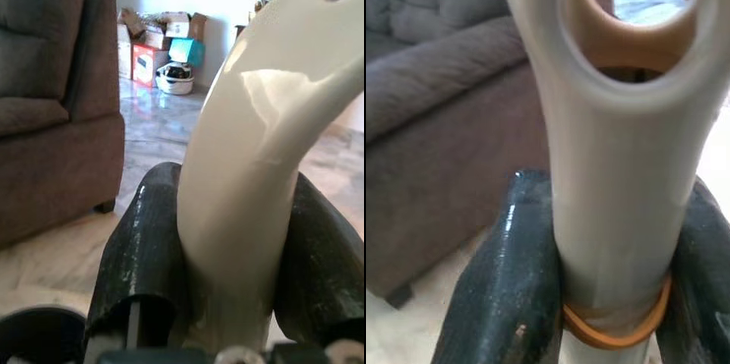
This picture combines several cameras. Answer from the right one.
The depth of the broom located at x=625, y=133 is 66 mm.
The depth of the surface at x=378, y=153 is 803 mm.
The depth of the surface at x=424, y=112 is 819 mm.
The depth of the surface at x=531, y=38 is 67 mm.
The depth of the surface at x=635, y=152 is 68 mm.
The depth of the surface at x=495, y=61 is 860 mm.
A string stretched from the broom located at x=625, y=133 to the surface at x=531, y=38 would measure 22 mm.
